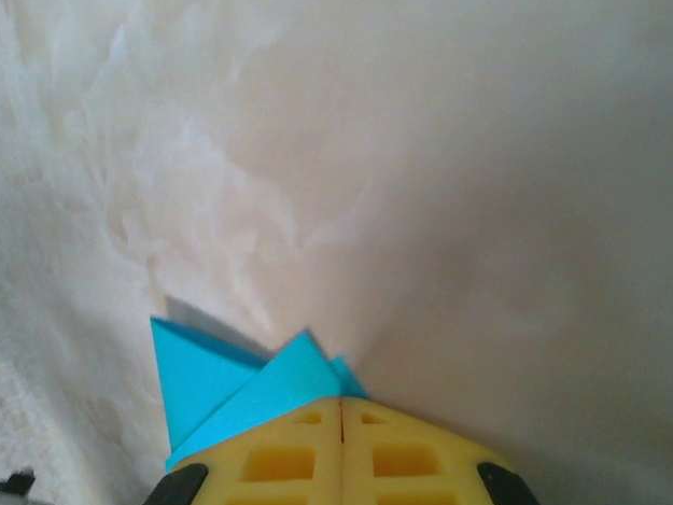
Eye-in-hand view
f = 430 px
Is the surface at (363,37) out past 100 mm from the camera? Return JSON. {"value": false}
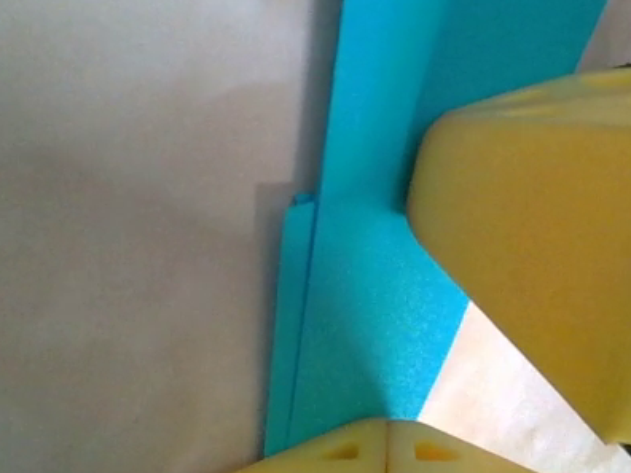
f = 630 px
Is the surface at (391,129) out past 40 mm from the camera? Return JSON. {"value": true}
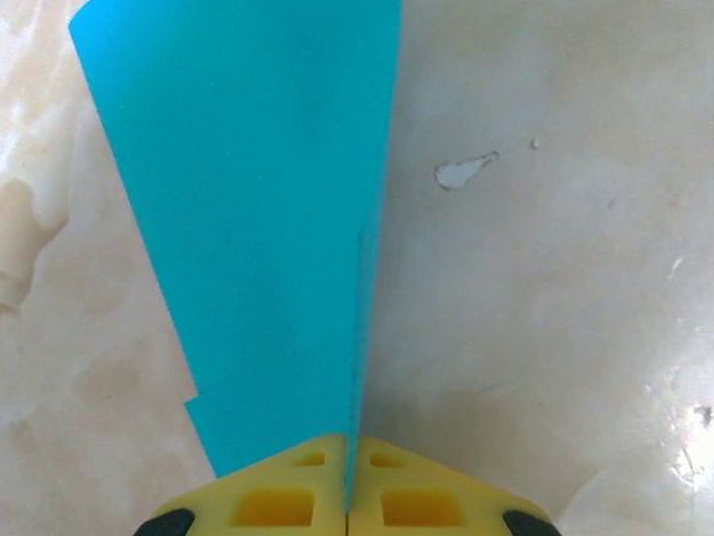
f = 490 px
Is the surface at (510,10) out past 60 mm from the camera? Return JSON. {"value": true}
